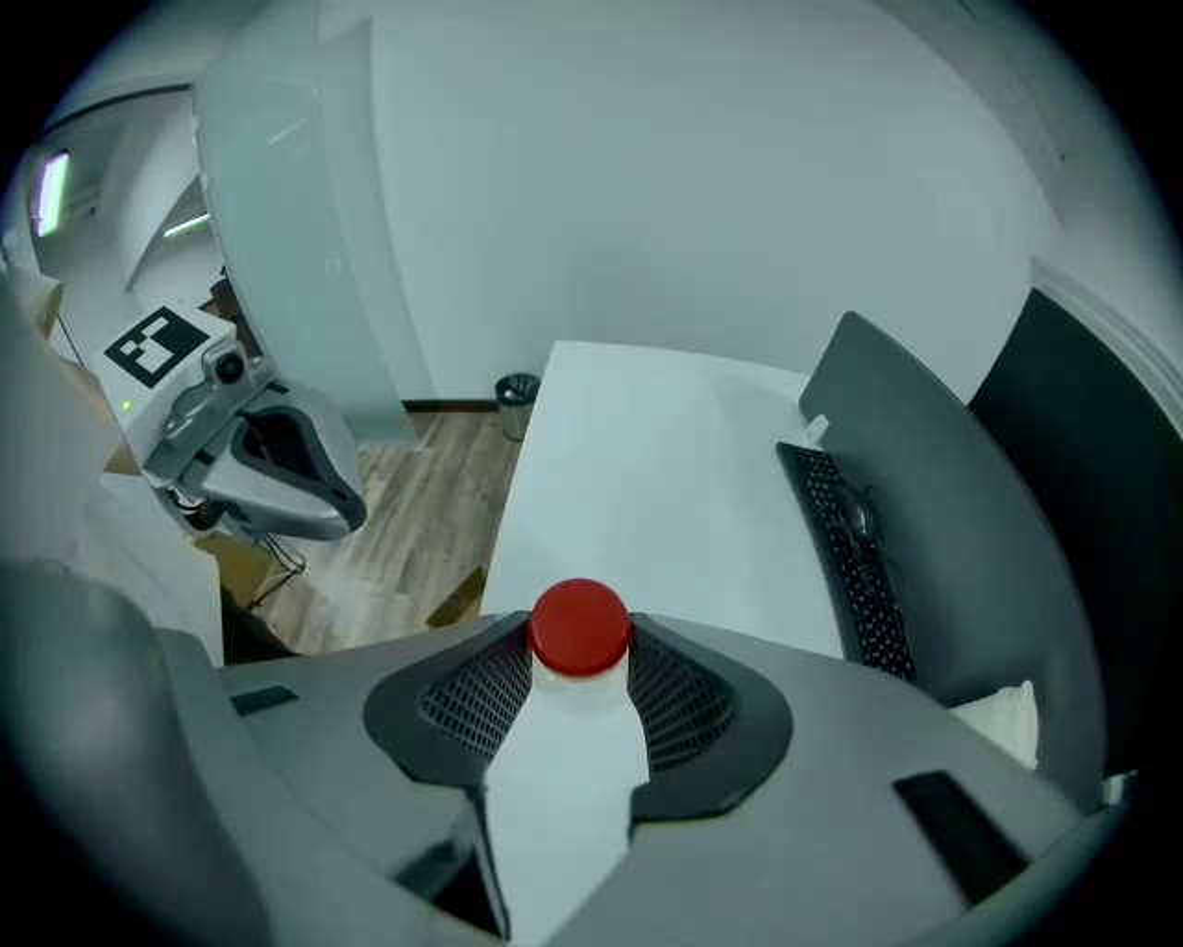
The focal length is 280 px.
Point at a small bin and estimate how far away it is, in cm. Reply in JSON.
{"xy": [514, 393], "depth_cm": 139.8}
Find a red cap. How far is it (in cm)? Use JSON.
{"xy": [581, 629], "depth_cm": 9.0}
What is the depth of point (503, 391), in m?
1.40
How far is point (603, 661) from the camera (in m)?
0.09
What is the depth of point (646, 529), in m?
0.36
